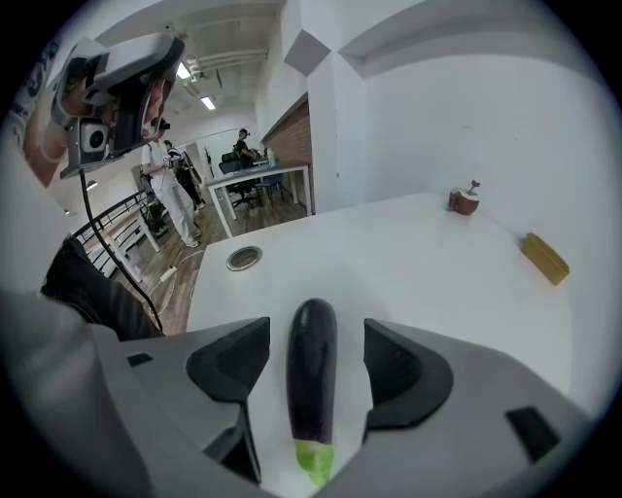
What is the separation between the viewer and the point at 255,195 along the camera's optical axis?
332.7cm

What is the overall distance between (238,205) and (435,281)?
3.715m

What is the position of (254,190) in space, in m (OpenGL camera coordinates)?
(-1.538, 1.481, -3.526)

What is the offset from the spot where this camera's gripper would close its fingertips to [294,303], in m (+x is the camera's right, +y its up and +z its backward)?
(-0.016, -0.020, -0.074)

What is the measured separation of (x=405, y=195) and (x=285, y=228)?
666 millimetres

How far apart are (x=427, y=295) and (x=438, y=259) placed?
0.097 meters

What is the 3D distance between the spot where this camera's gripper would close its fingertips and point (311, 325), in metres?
0.016

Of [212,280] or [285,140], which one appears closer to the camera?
[212,280]

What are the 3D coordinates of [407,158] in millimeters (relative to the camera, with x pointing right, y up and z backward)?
(454, 428, -568)

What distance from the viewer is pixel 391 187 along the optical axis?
2.390ft

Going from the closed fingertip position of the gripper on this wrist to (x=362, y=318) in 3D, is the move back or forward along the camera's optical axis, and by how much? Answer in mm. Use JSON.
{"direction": "forward", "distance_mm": 50}

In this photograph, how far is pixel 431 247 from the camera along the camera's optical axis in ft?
0.801

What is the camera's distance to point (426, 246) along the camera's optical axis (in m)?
0.248

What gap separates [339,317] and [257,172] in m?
1.816

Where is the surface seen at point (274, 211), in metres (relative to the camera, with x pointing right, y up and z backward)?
(-0.719, 0.660, -2.637)

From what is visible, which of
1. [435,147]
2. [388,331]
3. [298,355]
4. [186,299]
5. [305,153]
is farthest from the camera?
[305,153]

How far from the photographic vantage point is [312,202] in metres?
2.151

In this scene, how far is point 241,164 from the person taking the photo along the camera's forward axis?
2784 millimetres

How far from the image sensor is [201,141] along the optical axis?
4.025 metres

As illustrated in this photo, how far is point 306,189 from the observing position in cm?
199.1

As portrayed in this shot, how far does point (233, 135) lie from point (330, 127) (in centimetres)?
594.4

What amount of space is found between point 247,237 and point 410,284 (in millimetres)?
328

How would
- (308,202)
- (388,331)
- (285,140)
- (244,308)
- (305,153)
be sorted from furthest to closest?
(285,140)
(308,202)
(305,153)
(244,308)
(388,331)

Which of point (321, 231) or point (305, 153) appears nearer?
point (321, 231)

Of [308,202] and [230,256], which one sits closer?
[230,256]

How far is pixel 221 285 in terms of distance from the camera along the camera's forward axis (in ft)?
0.688

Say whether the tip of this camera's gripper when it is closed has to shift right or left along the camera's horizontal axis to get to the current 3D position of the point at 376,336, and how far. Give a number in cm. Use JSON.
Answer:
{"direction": "right", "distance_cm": 4.3}
